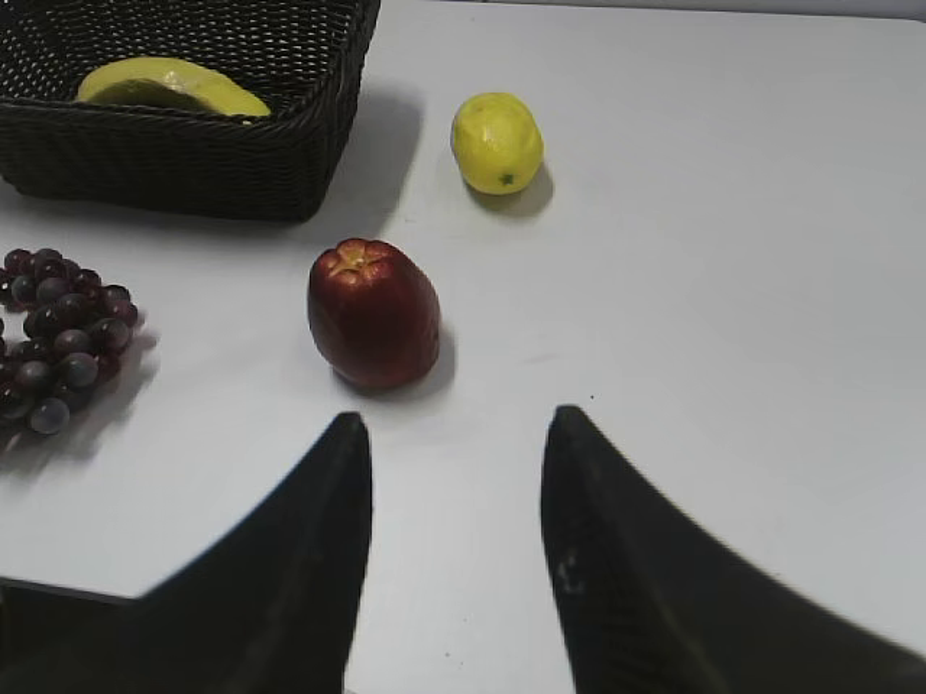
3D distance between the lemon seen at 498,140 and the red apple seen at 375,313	6.9 inches
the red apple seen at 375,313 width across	2.8 inches
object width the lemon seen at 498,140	2.4 inches
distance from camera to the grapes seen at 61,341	16.2 inches
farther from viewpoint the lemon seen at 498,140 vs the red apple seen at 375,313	the lemon
